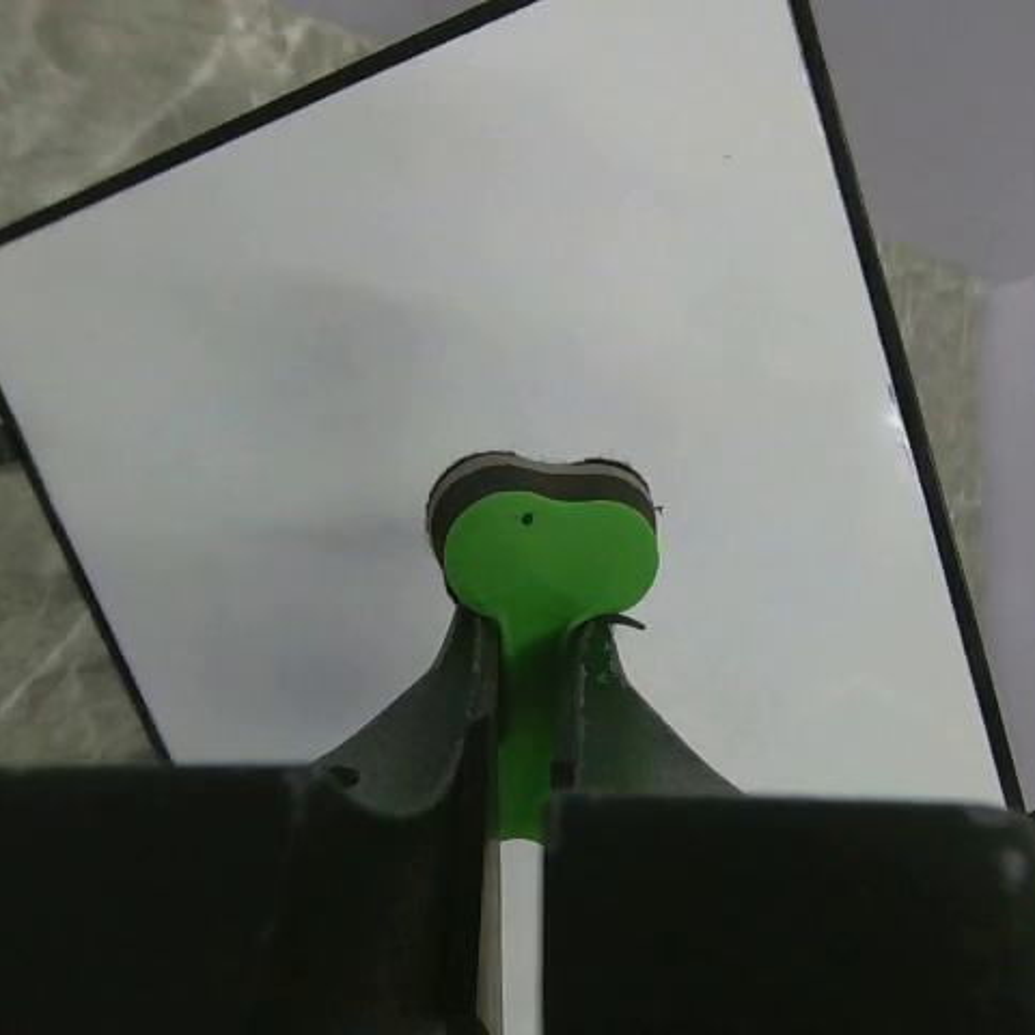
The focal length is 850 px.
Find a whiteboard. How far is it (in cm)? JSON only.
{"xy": [553, 231], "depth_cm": 25.6}
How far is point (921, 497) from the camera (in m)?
0.26
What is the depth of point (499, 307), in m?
0.27
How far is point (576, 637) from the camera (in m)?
0.13
